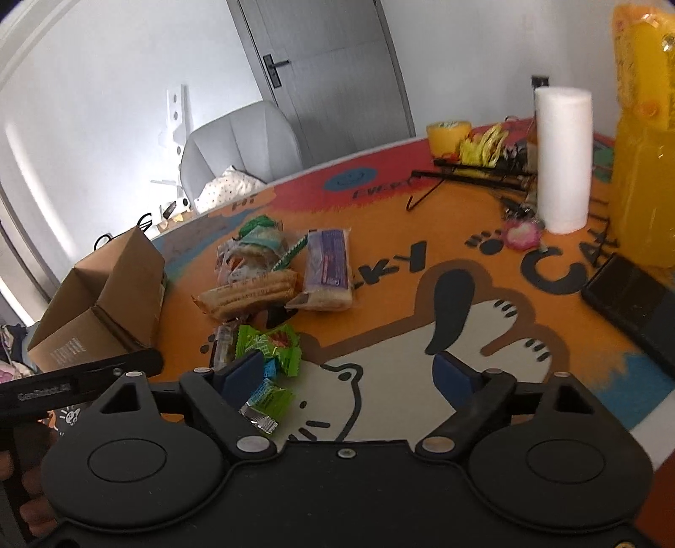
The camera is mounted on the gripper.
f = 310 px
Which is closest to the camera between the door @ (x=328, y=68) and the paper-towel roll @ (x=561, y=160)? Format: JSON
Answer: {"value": "paper-towel roll"}
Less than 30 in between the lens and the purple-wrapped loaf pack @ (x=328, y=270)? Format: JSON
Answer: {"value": true}
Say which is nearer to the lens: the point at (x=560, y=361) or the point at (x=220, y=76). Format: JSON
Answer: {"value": "point at (x=560, y=361)"}
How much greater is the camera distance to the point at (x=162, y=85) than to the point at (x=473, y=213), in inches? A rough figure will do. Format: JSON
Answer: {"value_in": 45}
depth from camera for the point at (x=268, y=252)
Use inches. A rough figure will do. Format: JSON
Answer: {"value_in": 12}
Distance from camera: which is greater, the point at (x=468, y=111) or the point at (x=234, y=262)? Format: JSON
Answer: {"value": "point at (x=468, y=111)"}
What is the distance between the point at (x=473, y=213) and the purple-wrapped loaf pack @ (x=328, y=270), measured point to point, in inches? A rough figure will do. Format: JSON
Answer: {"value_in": 7}
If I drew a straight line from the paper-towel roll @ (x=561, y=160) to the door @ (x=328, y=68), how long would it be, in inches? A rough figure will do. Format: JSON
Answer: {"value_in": 74}
